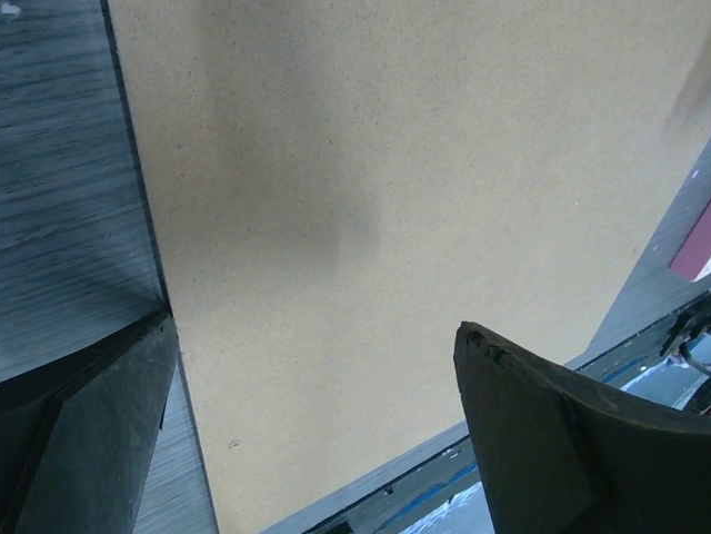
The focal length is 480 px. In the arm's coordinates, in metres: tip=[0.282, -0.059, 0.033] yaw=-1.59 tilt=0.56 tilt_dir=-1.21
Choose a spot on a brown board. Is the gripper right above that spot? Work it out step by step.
Brown board: at (417, 156)
Where the gripper would land: (279, 282)
Error right in the image ~ 0.053 m
Error up in the image ~ 0.035 m
Image right, in the arm's axes = (cos(yaw), sin(yaw)) = (cos(-1.59), sin(-1.59)) = (-0.019, -1.000)
Image up, in the arm's axes = (-sin(yaw), cos(yaw)) = (1.000, -0.019)
Move = error right * image right + error up * image up = 0.053 * (-0.019, -1.000) + 0.035 * (1.000, -0.019) = (0.034, -0.054) m
Goal = tip + move = (0.282, -0.059) + (0.034, -0.054) = (0.316, -0.113) m
Distance to move = sqrt(0.034**2 + (-0.054)**2) = 0.064 m
Lined up (within 0.02 m)? 0.064 >= 0.02, so no
